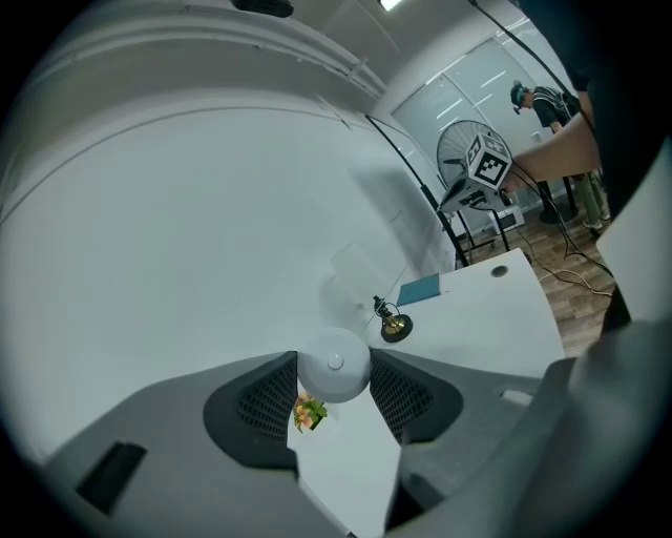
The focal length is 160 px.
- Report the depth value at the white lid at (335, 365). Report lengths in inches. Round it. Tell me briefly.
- The white lid at (335, 365) appears at a camera distance of 4 inches.
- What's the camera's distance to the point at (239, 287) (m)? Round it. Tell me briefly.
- Measured from the camera, the point at (239, 287) is 0.42 metres away.
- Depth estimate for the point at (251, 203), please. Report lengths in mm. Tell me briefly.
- Measured from the camera, the point at (251, 203) is 515 millimetres away.
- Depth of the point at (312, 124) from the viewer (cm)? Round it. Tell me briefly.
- The point at (312, 124) has a depth from the camera of 95 centimetres.
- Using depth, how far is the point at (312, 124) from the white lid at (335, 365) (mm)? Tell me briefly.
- The point at (312, 124) and the white lid at (335, 365) sit about 1460 millimetres from each other.
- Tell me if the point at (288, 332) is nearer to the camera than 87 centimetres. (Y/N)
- Y
